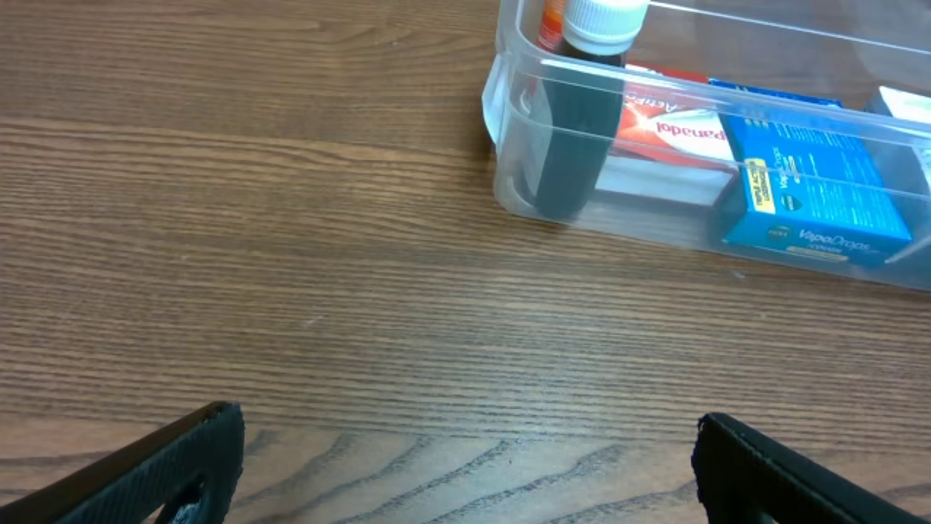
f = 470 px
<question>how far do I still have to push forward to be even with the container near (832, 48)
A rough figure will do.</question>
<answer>About 23cm.</answer>
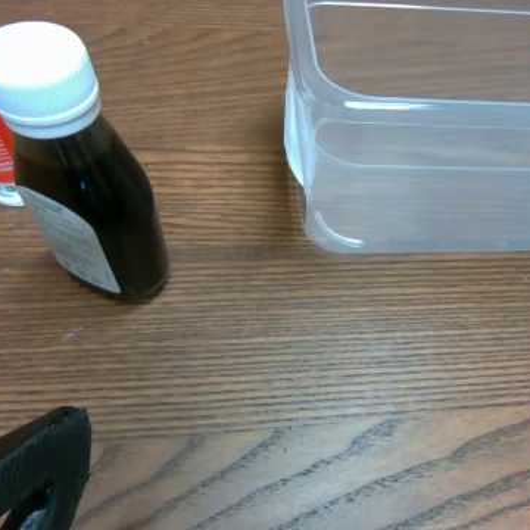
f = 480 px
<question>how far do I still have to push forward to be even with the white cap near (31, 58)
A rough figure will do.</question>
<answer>About 7cm.</answer>
